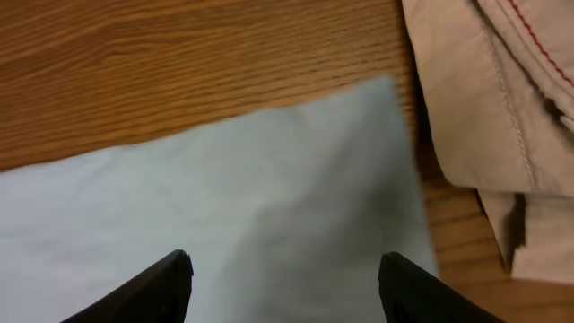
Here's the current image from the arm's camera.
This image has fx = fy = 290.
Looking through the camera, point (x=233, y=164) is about 156 mm away.
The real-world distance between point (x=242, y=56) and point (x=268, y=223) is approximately 91 mm.
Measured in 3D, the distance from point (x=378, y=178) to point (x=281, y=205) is 50 mm.
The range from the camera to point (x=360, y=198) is 142 mm.
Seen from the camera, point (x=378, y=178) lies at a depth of 141 mm.
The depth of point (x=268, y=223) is 151 mm.
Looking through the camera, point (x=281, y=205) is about 150 mm away.
